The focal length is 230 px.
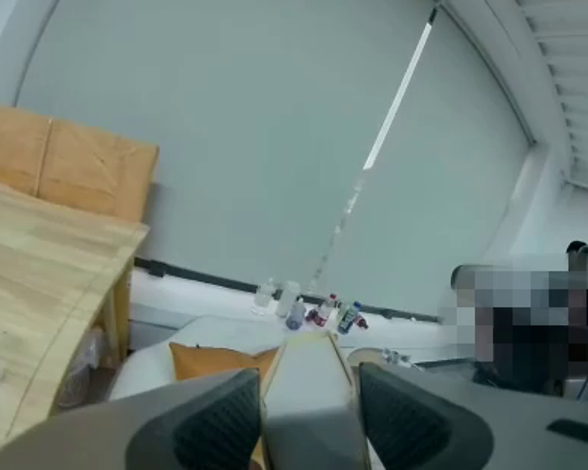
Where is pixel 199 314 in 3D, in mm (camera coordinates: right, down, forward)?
(-428, 350, 951)

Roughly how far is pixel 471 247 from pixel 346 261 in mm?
1367

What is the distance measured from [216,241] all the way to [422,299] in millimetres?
1716

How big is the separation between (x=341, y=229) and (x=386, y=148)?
529 mm

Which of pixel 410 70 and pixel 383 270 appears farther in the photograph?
pixel 383 270

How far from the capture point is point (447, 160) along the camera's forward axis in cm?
135.3

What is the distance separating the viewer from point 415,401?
0.054m

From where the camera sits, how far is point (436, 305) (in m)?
1.852

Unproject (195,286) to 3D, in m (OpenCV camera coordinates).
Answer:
(-0.519, 0.266, 1.127)

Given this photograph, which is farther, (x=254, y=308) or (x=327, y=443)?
(x=254, y=308)

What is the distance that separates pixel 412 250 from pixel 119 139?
1723 millimetres

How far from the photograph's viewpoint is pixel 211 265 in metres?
1.104

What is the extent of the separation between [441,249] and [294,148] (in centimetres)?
138.9

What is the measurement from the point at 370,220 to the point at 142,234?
113.9 cm

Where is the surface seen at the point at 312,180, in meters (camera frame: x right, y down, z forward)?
(0.093, -0.276, 1.127)

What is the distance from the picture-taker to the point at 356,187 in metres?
1.213

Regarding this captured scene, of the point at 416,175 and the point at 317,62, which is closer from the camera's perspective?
the point at 317,62

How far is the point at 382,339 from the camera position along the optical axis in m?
1.389

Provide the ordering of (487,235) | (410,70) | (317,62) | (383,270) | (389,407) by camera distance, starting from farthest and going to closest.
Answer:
1. (487,235)
2. (383,270)
3. (410,70)
4. (317,62)
5. (389,407)

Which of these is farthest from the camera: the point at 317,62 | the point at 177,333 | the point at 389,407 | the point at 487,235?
the point at 487,235

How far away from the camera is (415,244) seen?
58.82 inches

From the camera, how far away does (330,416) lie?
0.233ft

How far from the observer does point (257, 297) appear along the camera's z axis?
112.7 cm
